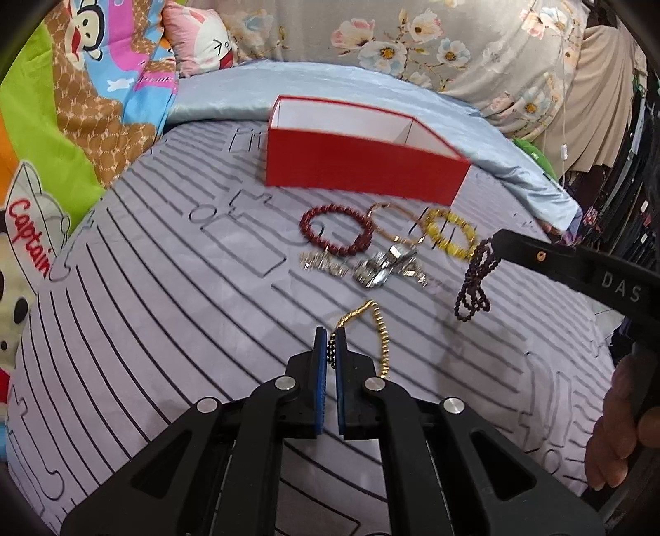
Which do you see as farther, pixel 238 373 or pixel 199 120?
pixel 199 120

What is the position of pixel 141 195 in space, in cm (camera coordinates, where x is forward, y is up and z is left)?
(20.8, 7.7, 20.1)

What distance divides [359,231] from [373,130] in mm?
253

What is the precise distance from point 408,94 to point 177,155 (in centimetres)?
91.8

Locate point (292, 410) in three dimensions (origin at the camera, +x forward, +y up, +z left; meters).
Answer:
(0.065, -0.041, 0.011)

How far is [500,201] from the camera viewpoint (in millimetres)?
352

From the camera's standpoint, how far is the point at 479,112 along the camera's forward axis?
96.2 cm

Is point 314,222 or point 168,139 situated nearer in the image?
point 314,222

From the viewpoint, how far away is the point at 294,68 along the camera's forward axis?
77.2cm

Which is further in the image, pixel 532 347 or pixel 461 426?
pixel 532 347

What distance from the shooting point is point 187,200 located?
0.214 metres

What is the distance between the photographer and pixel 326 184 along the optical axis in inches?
10.03

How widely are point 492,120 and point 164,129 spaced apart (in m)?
1.409

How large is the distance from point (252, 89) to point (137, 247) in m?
0.458

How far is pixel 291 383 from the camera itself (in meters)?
0.072

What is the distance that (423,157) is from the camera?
23.6 cm

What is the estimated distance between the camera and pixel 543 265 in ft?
0.342
